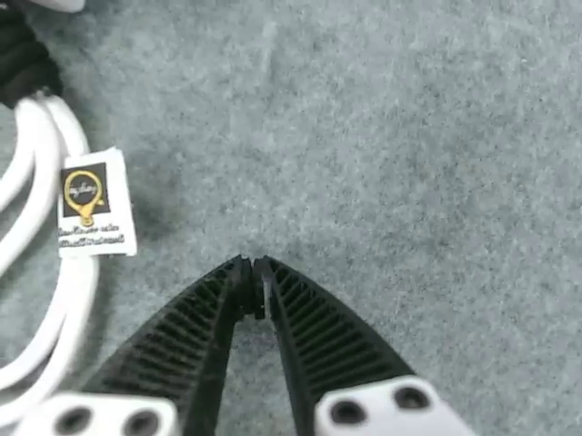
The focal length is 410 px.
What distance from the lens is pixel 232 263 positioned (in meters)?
0.126

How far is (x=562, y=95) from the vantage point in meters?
0.164

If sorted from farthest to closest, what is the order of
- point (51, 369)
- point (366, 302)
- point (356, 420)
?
point (366, 302) > point (51, 369) > point (356, 420)

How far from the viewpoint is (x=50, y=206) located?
0.118m

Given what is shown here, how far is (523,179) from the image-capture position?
15.9 centimetres

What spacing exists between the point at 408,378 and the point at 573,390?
129 mm

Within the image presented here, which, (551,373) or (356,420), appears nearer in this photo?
(356,420)

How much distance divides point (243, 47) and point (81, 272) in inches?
3.35

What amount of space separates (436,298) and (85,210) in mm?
120

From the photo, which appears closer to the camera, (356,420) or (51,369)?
(356,420)

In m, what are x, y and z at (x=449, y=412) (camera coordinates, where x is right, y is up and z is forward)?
(0.029, -0.035, 0.073)

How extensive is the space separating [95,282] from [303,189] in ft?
0.228

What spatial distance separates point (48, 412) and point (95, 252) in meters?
0.051

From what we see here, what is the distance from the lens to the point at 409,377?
8.2 cm

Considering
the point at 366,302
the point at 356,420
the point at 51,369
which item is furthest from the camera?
the point at 366,302

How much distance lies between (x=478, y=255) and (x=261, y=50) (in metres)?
0.107

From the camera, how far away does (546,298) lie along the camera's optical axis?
16.1cm

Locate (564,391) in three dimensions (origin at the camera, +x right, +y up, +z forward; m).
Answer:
(0.110, -0.071, 0.163)

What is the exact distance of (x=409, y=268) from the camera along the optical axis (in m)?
0.148

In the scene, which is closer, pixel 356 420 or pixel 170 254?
pixel 356 420

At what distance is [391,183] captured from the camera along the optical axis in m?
0.146

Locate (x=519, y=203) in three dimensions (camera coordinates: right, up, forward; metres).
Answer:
(0.089, 0.004, 0.159)

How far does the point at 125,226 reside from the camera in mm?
110
